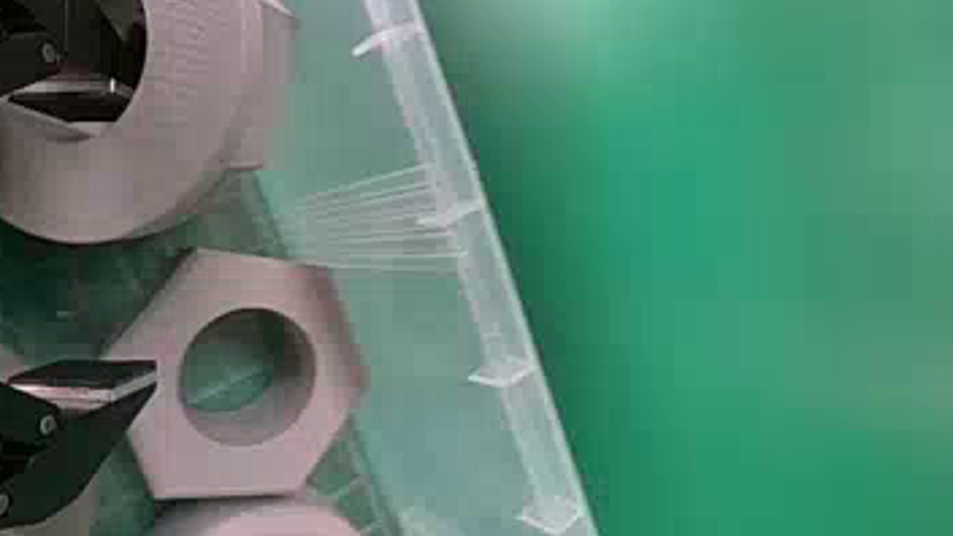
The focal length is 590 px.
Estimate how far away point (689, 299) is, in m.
0.407
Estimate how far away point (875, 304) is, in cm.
51.8
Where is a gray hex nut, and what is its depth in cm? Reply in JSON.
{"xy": [245, 453], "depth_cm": 20.9}
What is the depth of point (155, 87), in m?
0.158
